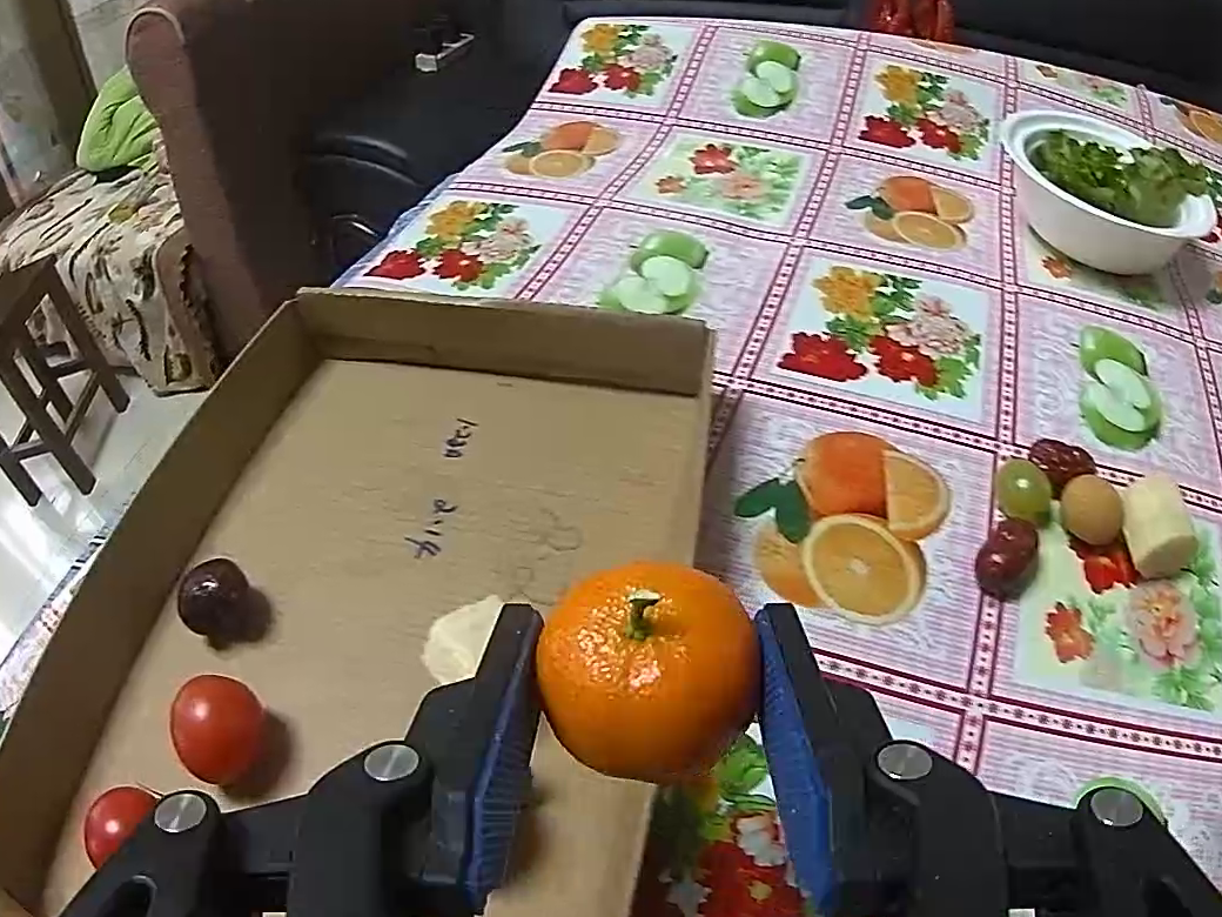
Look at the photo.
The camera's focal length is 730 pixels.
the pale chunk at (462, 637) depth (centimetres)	20.1
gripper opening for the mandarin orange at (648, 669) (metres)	0.034
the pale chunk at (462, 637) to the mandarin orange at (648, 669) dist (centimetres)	11.6
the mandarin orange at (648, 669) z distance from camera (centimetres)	10.1
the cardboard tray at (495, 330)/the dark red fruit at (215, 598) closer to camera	dark red fruit
